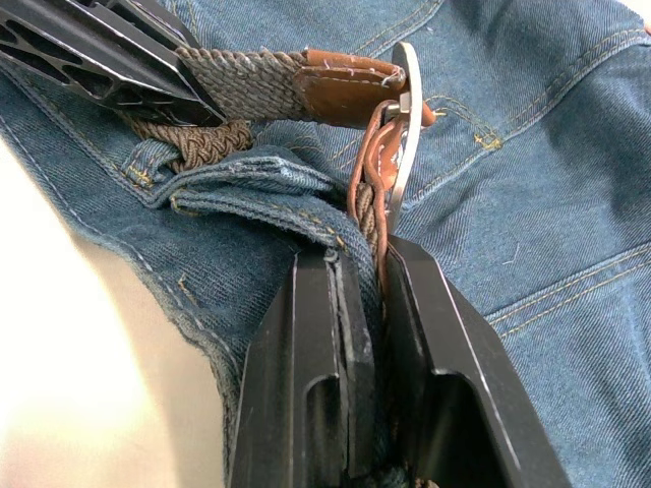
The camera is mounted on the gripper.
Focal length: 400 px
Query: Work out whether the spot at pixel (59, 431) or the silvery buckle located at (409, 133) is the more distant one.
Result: the spot at pixel (59, 431)
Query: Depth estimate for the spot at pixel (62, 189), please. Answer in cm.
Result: 13.7 centimetres
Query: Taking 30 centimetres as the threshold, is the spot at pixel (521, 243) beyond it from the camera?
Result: no
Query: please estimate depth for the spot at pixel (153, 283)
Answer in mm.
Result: 103 millimetres
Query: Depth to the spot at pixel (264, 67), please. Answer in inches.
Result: 4.4 inches
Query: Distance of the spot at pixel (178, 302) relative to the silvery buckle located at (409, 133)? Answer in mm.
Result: 68 millimetres
